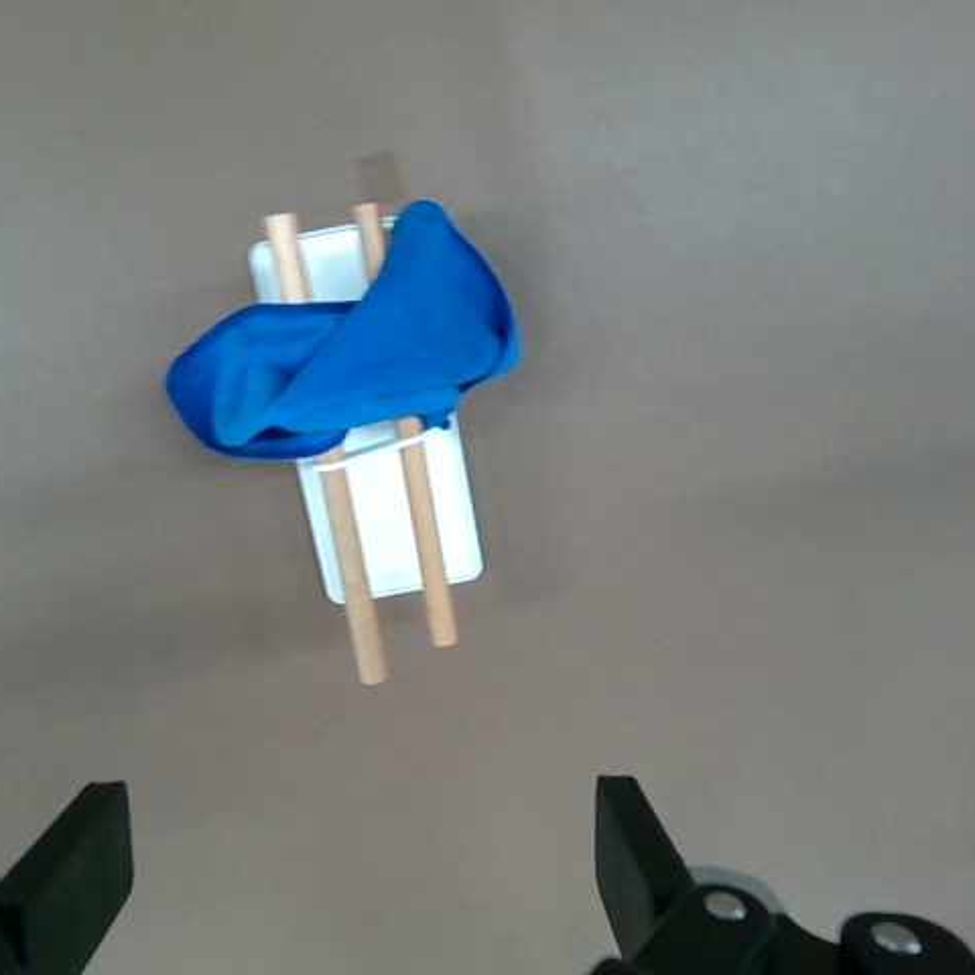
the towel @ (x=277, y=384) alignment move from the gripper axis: 5 cm to the left, 9 cm up
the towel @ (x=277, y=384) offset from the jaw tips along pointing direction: 19 cm
